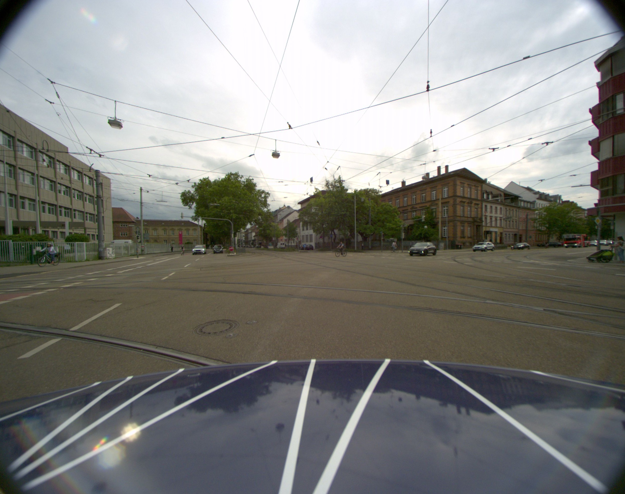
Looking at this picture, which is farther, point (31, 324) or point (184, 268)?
point (184, 268)

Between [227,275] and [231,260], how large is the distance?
1038 cm

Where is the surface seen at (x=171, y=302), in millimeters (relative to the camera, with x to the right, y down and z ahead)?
(-4105, 1538, 6339)

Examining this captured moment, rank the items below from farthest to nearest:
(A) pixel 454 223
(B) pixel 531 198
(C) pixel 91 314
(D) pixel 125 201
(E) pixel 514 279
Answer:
(B) pixel 531 198 → (A) pixel 454 223 → (D) pixel 125 201 → (E) pixel 514 279 → (C) pixel 91 314

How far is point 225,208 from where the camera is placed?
4079 cm

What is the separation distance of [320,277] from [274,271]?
438 centimetres

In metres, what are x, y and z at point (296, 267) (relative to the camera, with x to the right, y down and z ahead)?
(-1.17, 1.21, 15.08)

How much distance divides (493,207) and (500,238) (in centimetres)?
847

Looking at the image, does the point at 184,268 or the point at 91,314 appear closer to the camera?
the point at 91,314

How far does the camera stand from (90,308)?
19.2 ft

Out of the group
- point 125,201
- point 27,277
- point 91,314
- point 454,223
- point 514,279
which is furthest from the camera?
point 454,223

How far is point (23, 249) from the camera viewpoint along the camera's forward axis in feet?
68.3

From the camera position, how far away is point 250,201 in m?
44.5

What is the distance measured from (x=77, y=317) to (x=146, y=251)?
42562mm

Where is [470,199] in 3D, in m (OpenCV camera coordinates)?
(33.67, -10.72, 47.22)

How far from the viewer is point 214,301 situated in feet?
21.1

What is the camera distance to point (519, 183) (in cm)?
7154

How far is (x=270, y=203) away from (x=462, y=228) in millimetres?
50300

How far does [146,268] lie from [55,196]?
49.3 meters

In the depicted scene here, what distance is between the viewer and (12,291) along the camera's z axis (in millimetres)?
8042

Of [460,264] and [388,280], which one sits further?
[460,264]

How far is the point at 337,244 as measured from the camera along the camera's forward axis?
52.7m

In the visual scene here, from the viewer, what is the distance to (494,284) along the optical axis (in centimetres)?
791
